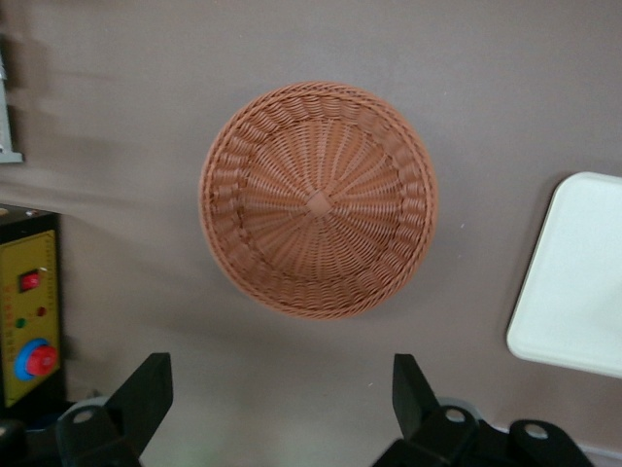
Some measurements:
**How far past the fingertips, in the pointing direction, is the basket at (320, 199)? Roughly is fine. Don't use digits.**
three hundred fifty-five millimetres

**sideways move needed to align with the basket at (320, 199)? Roughly is fine. Don't use digits.**
twenty-three millimetres right

